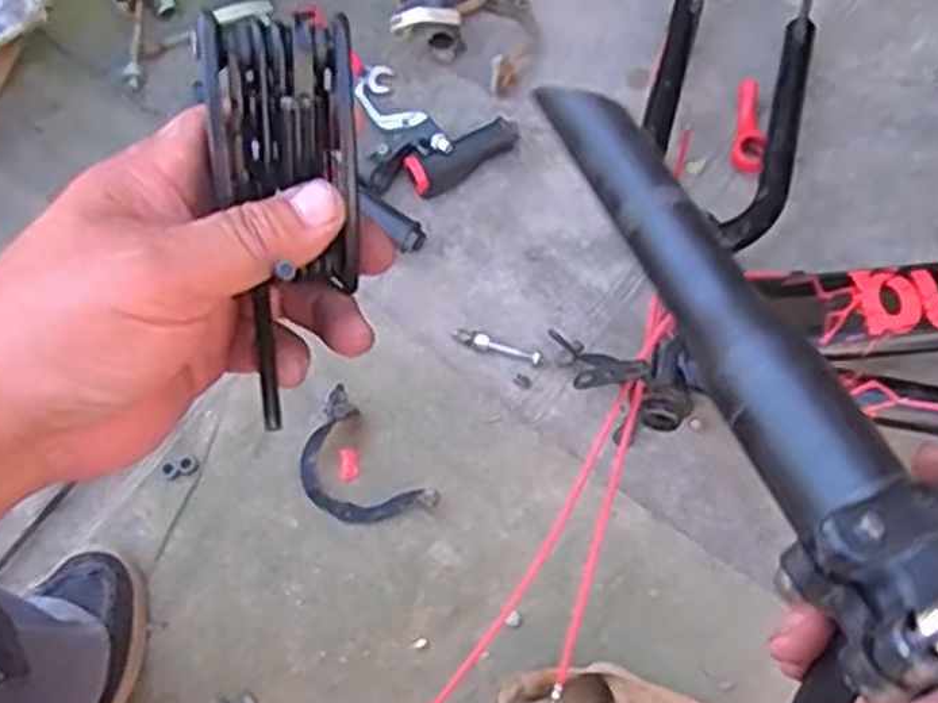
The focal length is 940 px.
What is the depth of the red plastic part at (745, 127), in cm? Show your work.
Edges: (755, 79), (744, 175)
Physical size ≈ 8.7 cm
Apparent size = sqrt((755 - 744)^2 + (175 - 79)^2) = 97 px
Depth = focal length * physical size / apparent size = 940 * 8.7 / 97 = 84.3 cm
